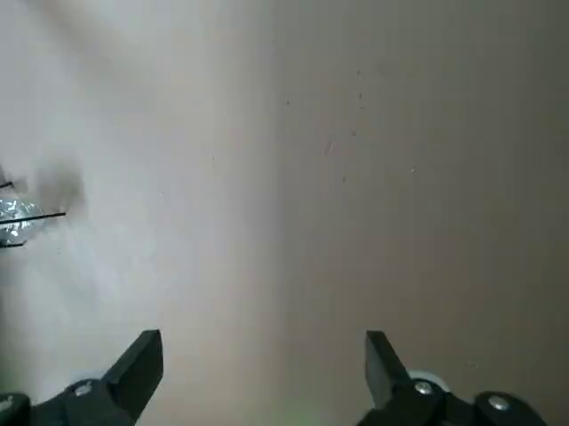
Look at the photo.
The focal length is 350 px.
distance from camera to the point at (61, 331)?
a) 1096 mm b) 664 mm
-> b
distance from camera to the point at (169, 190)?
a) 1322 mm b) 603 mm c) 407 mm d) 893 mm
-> b
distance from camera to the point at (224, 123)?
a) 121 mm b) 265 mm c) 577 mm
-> c
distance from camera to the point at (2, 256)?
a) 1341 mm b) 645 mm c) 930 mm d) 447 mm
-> b
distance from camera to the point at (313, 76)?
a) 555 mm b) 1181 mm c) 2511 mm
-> a
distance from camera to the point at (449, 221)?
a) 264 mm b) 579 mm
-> b
